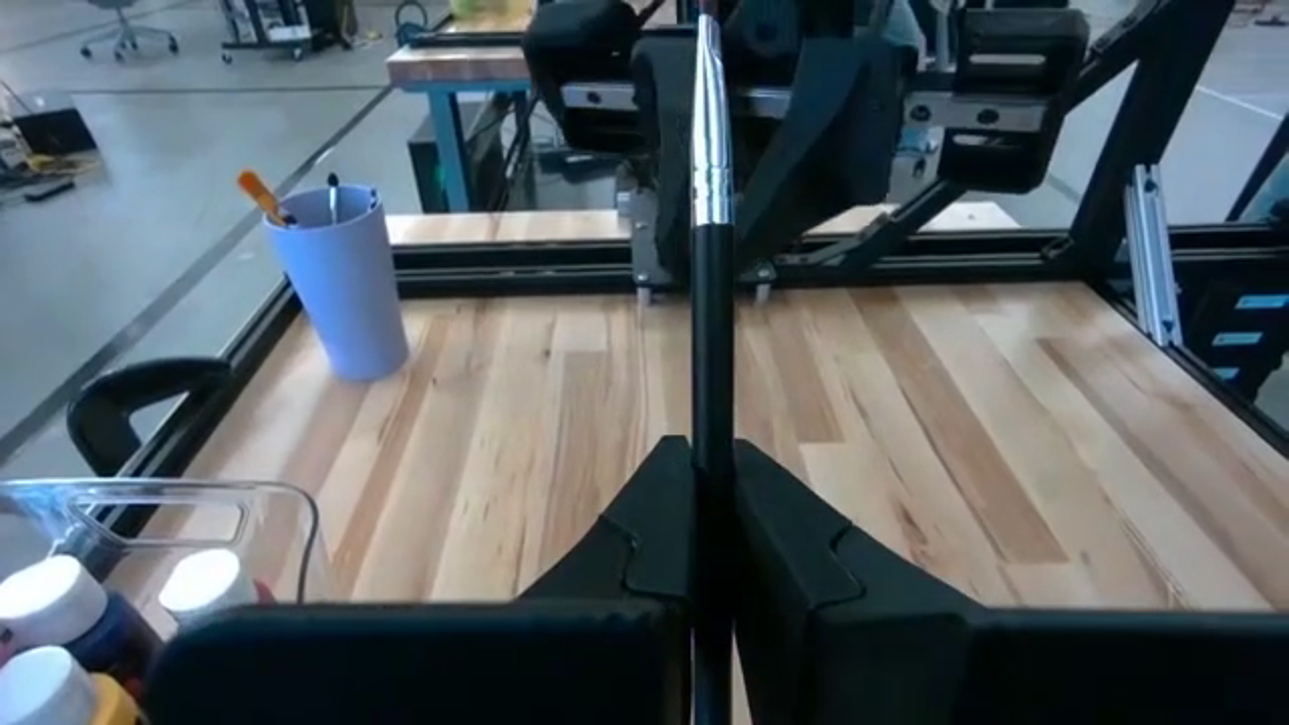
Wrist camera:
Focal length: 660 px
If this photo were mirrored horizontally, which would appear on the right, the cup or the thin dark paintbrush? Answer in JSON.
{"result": "the cup"}
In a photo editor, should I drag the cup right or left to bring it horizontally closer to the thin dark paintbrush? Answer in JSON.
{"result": "right"}
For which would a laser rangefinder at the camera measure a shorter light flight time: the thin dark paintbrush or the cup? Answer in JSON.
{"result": "the thin dark paintbrush"}
